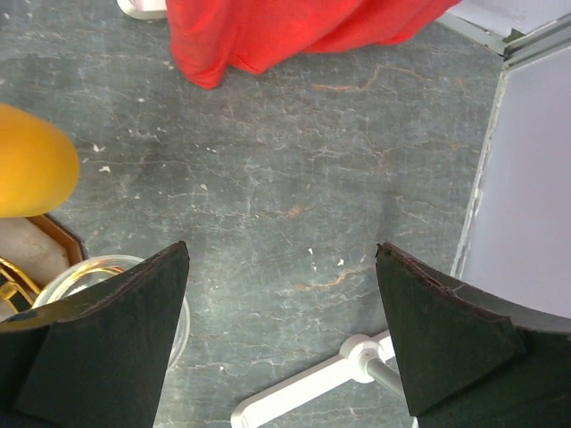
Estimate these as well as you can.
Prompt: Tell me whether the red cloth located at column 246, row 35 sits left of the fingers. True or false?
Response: True

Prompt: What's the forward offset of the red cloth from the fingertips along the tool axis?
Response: 11.2 inches

